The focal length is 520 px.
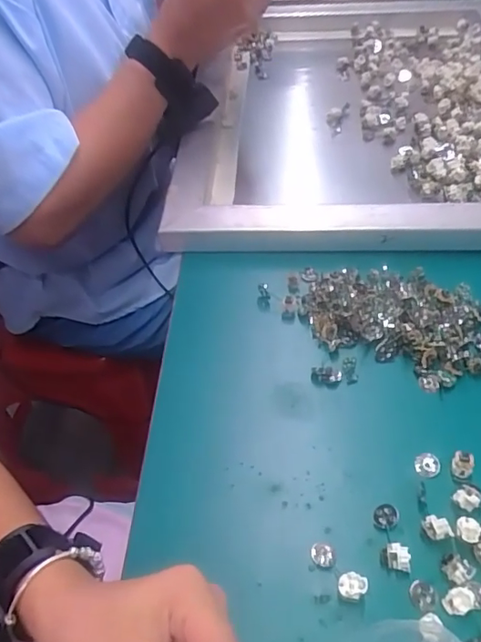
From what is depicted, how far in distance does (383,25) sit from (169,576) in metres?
0.796

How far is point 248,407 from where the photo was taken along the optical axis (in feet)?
1.223

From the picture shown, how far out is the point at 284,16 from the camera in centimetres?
79.2

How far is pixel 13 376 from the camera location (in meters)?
0.793

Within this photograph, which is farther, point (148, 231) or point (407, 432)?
point (148, 231)

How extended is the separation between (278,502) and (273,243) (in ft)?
0.787

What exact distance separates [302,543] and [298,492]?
3.2cm

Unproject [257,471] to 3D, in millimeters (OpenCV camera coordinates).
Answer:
(11, 100, 341)

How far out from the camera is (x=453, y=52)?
2.270 feet

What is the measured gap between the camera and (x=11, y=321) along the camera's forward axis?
0.703m

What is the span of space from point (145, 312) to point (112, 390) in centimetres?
16.3

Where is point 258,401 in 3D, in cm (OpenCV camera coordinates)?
(1.3, 5.9, 37.6)

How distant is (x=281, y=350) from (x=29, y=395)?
21.70 inches

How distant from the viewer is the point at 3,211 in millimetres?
468

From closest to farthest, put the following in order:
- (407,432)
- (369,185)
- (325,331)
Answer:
(407,432)
(325,331)
(369,185)

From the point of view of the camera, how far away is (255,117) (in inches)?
25.68

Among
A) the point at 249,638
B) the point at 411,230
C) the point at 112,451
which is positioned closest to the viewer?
the point at 249,638

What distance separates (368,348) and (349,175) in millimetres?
234

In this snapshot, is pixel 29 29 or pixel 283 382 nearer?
pixel 283 382

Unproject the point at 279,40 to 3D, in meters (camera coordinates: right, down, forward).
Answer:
(0.058, -0.415, 0.792)

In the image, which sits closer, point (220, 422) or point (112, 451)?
point (220, 422)

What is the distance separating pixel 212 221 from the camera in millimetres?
475

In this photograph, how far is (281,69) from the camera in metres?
0.731
